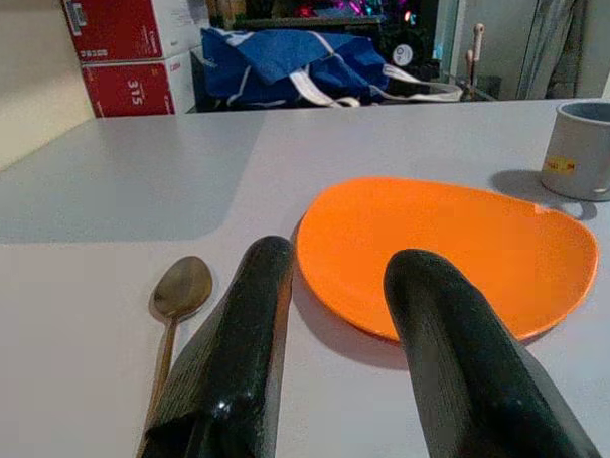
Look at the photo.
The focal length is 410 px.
[request] Point to the spoon. Answer "can't see it" if you can't see it.
[reply] (x=177, y=303)
